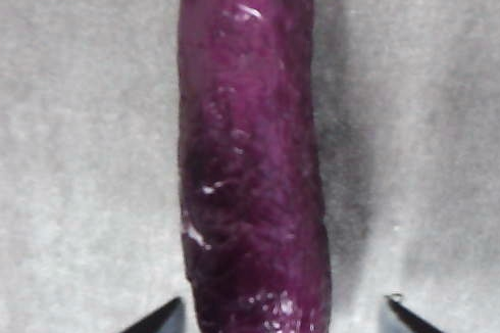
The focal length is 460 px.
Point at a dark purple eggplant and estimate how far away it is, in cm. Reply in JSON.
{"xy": [251, 197], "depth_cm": 12.3}
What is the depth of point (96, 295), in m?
0.18
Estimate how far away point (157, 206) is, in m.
0.17
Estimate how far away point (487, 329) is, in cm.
15.4
